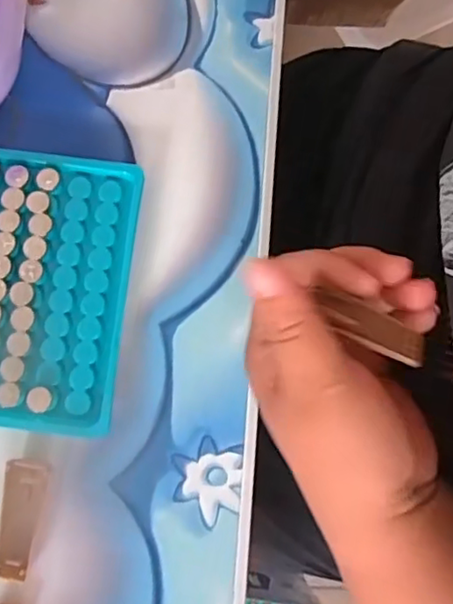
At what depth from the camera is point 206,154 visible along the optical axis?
0.319 meters

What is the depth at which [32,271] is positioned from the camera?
0.292 m

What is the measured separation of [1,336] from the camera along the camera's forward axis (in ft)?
0.948

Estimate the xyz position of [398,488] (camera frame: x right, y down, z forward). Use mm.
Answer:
(62, 66, 236)

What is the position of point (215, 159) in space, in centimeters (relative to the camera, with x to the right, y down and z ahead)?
(-0.6, -8.0, 32.0)

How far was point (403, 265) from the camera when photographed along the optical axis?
0.840 feet

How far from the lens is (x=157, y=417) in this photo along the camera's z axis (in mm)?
305

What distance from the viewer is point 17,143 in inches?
11.63

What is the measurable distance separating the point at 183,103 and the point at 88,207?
79 millimetres

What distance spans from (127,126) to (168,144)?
24 mm

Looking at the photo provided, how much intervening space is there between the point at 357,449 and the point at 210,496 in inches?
3.90

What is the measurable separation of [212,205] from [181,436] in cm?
11.7

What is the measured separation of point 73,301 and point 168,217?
6.5cm

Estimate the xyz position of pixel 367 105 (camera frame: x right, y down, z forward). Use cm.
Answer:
(9.3, -13.3, 38.8)

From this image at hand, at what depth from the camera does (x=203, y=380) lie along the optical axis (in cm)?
30.9

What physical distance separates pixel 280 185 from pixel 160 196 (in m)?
0.106

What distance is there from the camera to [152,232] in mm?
313

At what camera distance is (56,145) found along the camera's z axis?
0.980 feet
